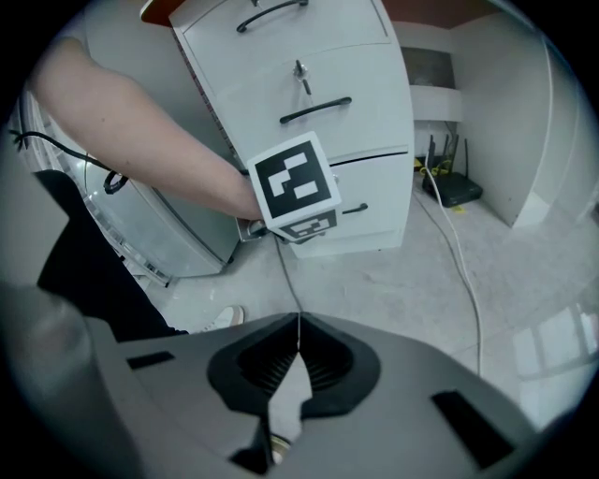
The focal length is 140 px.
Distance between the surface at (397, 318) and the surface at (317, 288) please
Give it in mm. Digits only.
209
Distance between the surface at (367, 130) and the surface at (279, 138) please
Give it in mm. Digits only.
150
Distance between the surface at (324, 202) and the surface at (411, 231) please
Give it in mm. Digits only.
441
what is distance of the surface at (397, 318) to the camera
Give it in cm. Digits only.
25.1
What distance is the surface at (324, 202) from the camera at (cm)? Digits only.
10.0
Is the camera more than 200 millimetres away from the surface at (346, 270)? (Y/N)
Y
